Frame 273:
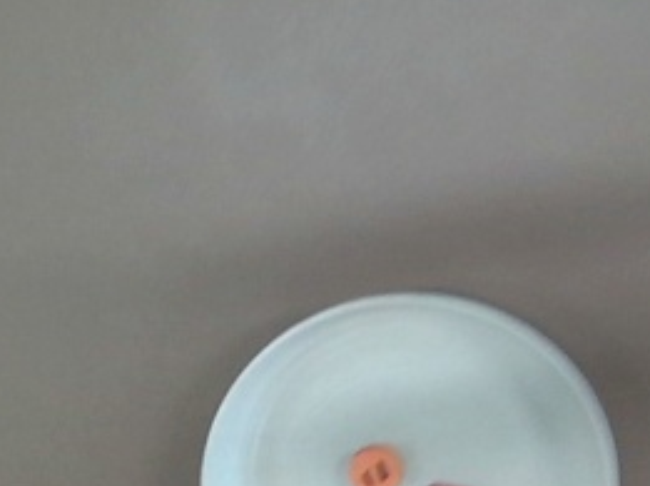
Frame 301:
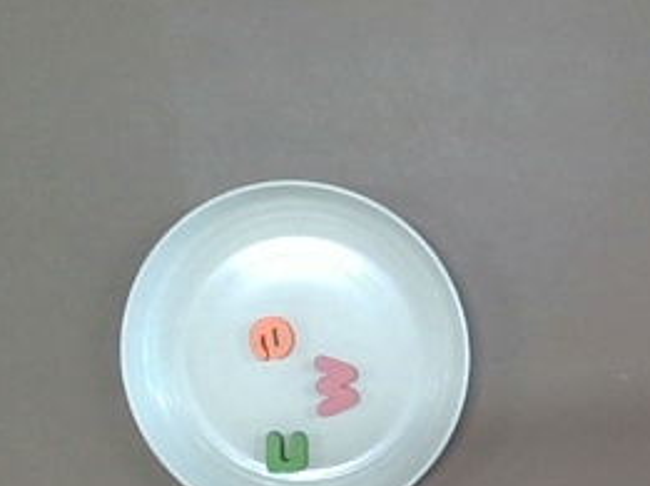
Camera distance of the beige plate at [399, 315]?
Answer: ~56.5 centimetres
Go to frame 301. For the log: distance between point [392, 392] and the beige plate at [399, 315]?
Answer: ~4.6 centimetres
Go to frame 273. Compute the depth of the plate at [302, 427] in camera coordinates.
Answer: ~47.4 centimetres
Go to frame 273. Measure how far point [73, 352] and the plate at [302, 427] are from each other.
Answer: ~11.7 centimetres
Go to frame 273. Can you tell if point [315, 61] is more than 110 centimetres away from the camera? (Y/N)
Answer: N
